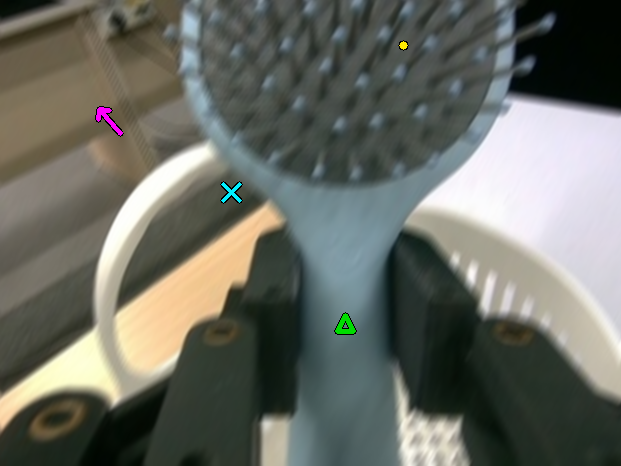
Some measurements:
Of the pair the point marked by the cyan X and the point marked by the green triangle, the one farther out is the point marked by the cyan X.
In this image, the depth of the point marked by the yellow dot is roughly 84 mm.
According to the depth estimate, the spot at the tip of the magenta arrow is 1351 mm from the camera.
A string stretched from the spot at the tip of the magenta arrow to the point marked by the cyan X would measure 516 mm.
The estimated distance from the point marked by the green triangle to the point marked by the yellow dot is 57 mm.
